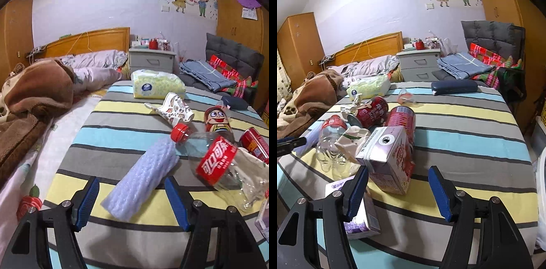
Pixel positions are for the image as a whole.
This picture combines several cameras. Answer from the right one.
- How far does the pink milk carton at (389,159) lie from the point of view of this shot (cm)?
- 10.7 cm
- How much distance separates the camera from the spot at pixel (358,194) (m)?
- 0.078 m
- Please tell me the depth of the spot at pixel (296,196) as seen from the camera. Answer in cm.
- 13.7 cm
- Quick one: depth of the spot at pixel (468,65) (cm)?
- 62.7 cm
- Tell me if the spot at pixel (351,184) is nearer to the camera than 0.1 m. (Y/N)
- Y
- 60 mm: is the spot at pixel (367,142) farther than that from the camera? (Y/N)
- Y
